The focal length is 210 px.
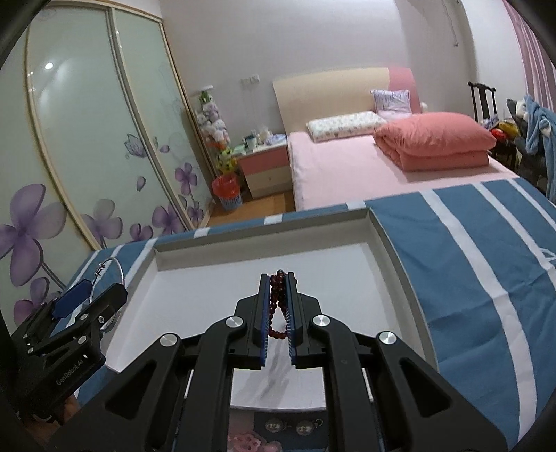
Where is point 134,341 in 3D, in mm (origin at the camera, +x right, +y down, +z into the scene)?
(-181, 147, 196)

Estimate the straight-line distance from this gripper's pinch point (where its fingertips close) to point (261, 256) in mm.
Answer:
145

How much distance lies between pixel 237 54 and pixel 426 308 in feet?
7.53

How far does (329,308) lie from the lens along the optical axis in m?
0.19

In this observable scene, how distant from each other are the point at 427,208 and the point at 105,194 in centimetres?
131.1

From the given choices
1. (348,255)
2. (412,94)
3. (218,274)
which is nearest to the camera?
(348,255)

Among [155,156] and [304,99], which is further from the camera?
[304,99]

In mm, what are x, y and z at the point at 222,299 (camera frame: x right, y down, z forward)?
(-64, 85, 232)

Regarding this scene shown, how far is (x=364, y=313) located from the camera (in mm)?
174

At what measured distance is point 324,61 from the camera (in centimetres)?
157.5

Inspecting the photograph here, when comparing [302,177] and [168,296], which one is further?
[302,177]

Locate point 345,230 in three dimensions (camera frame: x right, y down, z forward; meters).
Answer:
(0.085, 0.006, 0.257)

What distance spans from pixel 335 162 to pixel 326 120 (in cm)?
74.9

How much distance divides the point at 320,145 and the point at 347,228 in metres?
1.42

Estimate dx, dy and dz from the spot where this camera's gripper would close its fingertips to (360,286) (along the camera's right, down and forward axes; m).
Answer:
(0.082, 0.025, 0.070)

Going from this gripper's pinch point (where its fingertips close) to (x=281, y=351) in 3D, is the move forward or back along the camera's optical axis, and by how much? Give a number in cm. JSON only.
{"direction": "forward", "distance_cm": 3.4}

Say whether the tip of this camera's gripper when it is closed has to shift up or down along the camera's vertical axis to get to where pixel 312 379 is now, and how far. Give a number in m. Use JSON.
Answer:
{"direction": "down", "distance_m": 0.086}

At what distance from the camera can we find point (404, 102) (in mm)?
1562

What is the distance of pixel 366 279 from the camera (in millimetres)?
203

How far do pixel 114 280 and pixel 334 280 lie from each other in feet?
1.29

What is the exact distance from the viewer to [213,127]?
1.80 metres

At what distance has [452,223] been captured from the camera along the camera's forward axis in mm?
221

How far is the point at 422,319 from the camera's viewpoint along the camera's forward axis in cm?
12.1

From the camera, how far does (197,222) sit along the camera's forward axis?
5.918 feet

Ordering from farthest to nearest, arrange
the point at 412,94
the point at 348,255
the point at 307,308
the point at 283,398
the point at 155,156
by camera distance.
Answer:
1. the point at 412,94
2. the point at 155,156
3. the point at 348,255
4. the point at 283,398
5. the point at 307,308

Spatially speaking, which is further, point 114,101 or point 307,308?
point 114,101

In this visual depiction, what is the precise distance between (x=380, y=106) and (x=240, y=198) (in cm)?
163.8
